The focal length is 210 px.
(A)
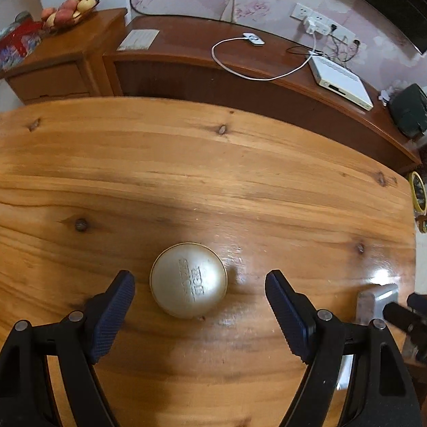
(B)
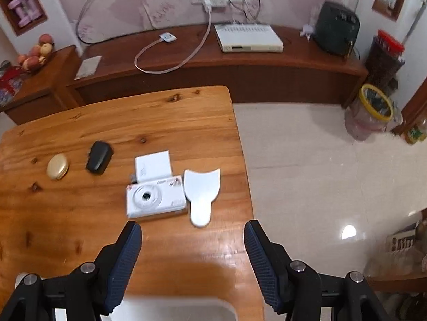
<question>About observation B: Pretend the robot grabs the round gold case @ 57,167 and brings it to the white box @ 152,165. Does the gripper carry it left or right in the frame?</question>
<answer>Right.</answer>
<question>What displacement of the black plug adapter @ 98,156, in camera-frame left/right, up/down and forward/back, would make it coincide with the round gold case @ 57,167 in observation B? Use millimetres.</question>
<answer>94 mm left, 18 mm down, 8 mm forward.</answer>
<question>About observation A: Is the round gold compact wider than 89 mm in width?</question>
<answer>No.</answer>
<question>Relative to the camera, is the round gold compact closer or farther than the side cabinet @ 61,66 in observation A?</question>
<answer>Closer.</answer>
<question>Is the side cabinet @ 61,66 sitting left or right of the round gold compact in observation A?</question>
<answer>Left.</answer>
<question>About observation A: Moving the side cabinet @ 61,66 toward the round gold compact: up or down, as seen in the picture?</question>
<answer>Down.</answer>
